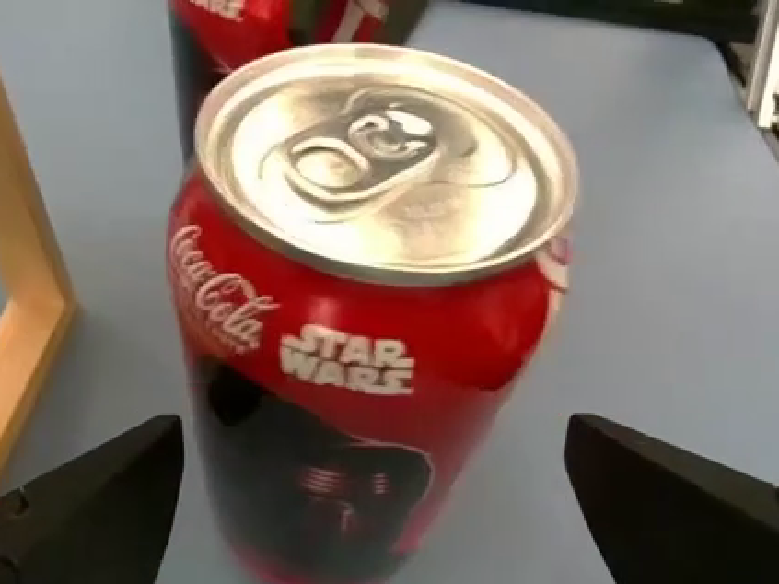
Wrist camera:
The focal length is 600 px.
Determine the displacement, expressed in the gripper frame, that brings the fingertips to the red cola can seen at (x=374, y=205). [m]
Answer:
0.002 meters left, 0.044 meters up, 0.009 meters back
